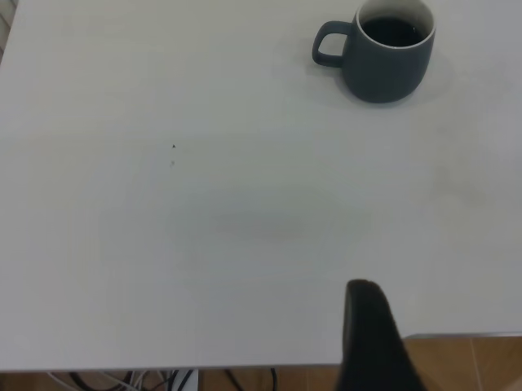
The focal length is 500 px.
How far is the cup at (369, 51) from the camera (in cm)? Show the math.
Physical span ≈ 12.7 cm
Edge pixels: (312, 51), (431, 51)
Apparent span = 431 - 312 = 119 px
Depth = focal length × physical span / apparent span = 500 × 12.7 / 119 = 53.4 cm
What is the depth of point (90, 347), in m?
0.445
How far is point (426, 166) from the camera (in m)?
0.523
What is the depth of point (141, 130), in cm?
55.4
